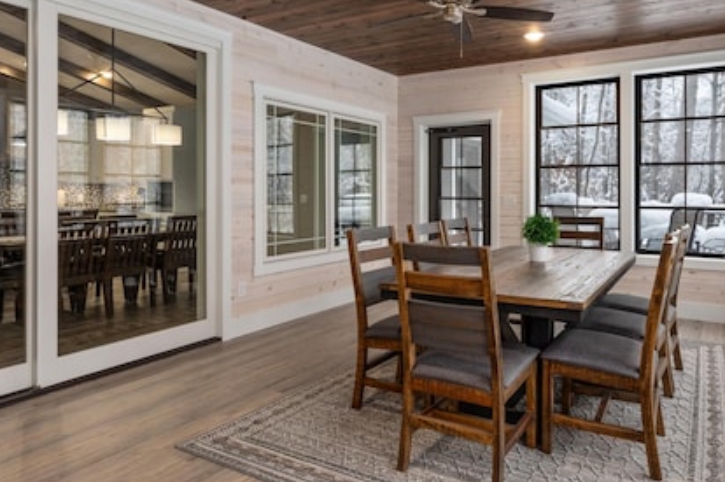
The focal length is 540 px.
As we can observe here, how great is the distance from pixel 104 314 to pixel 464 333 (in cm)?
284

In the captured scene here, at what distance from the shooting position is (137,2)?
12.6 feet

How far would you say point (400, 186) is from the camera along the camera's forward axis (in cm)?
659

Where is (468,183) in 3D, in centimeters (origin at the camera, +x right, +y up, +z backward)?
(126, 69, -622)

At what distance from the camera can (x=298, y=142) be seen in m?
5.30

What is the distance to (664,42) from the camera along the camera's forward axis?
4.63 m

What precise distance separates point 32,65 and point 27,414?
1980 mm

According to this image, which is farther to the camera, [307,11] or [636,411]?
[307,11]

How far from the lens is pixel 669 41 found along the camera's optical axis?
4.59 meters

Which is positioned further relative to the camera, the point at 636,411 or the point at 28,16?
the point at 28,16

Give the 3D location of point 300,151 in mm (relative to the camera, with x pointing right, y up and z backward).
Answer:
(-582, 883, -5331)

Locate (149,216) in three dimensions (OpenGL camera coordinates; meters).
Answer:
(-1.53, 0.20, -4.22)

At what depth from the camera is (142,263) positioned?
4.25m

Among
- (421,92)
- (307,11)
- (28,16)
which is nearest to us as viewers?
(28,16)

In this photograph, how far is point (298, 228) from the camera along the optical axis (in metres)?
5.39

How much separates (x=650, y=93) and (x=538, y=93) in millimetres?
1150

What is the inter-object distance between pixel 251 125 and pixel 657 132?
12.6 ft

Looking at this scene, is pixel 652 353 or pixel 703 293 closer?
pixel 652 353

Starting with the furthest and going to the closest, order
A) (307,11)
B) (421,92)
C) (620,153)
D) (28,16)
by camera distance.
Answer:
(421,92) → (620,153) → (307,11) → (28,16)

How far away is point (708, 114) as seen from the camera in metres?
4.61

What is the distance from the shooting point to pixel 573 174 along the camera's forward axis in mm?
5430

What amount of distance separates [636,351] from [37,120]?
11.6 feet

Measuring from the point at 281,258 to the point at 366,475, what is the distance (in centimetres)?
297
